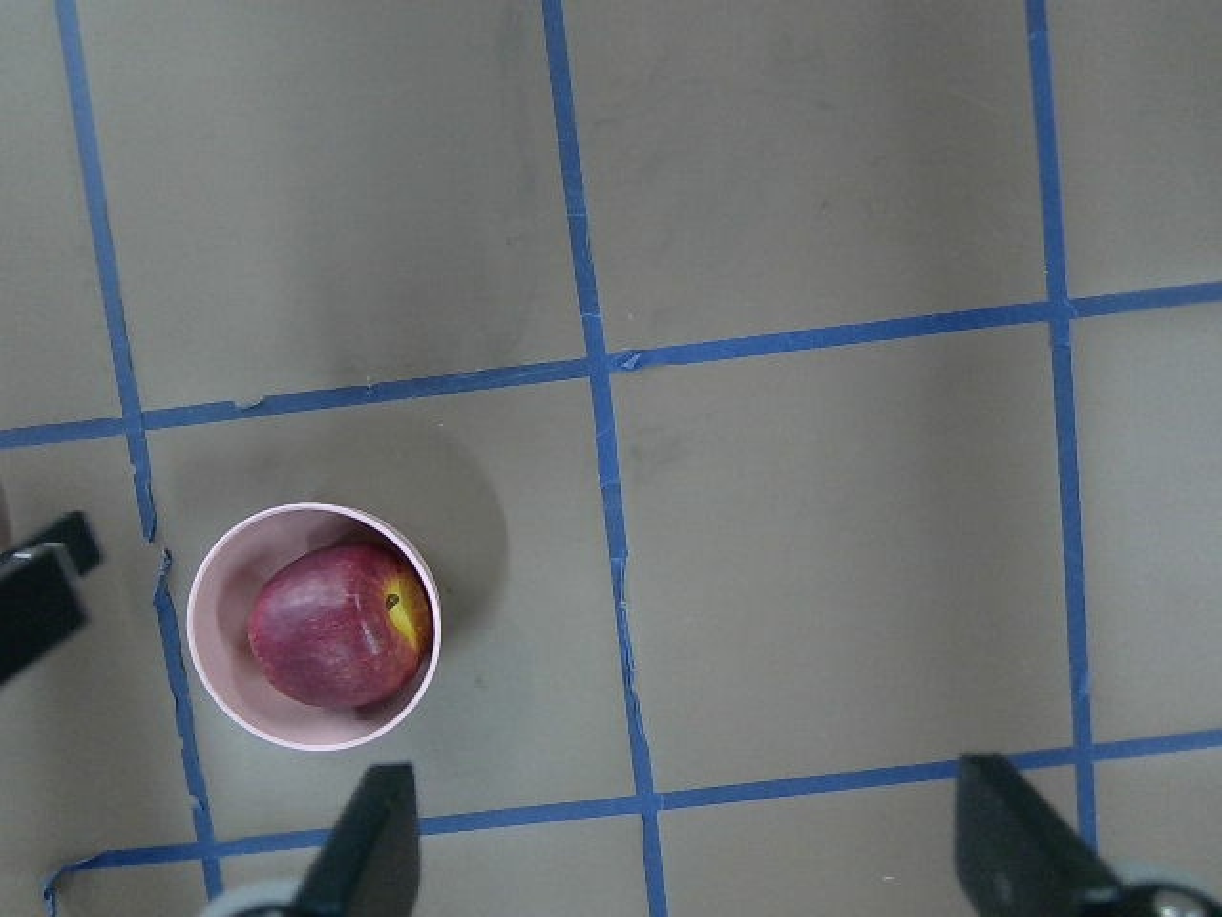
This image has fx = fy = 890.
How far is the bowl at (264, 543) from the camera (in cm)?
43.8
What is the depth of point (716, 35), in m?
0.44
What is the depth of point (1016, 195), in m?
0.44
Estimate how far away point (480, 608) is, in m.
0.47
